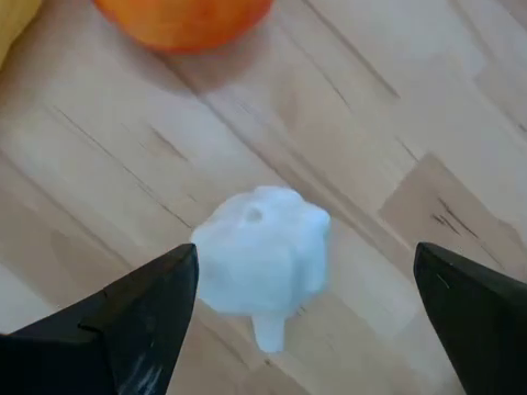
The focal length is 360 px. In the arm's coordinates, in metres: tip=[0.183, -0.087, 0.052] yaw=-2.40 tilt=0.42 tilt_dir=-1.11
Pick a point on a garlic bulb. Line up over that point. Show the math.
Garlic bulb: pixel (261, 261)
Spot straight below the gripper: (293, 252)
Error right in the picture: about -0.012 m
Error up in the picture: about -0.004 m
Picture right, in the arm's axes = (cos(yaw), sin(yaw)) = (cos(-2.40), sin(-2.40)) = (-0.737, -0.675)
Picture up, in the arm's axes = (-sin(yaw), cos(yaw)) = (0.675, -0.737)
Move = error right * picture right + error up * picture up = -0.012 * (-0.737, -0.675) + (-0.004) * (0.675, -0.737) = (0.006, 0.011) m
Goal = tip + move = (0.183, -0.087) + (0.006, 0.011) = (0.189, -0.076) m
Distance to move = sqrt(0.006^2 + 0.011^2) = 0.013 m
Lined up before the move (within 0.02 m)? 0.013 < 0.02, so yes
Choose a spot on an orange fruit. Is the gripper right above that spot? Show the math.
Orange fruit: pixel (182, 20)
Spot straight below the gripper: (293, 252)
Error right in the picture: about -0.041 m
Error up in the picture: about 0.081 m
Picture right, in the arm's axes = (cos(yaw), sin(yaw)) = (cos(-2.40), sin(-2.40)) = (-0.737, -0.675)
Picture up, in the arm's axes = (-sin(yaw), cos(yaw)) = (0.675, -0.737)
Move = error right * picture right + error up * picture up = -0.041 * (-0.737, -0.675) + 0.081 * (0.675, -0.737) = (0.085, -0.032) m
Goal = tip + move = (0.183, -0.087) + (0.085, -0.032) = (0.268, -0.119) m
Distance to move = sqrt(0.085^2 + (-0.032)^2) = 0.091 m
Lined up (within 0.02 m)? 0.091 >= 0.02, so no
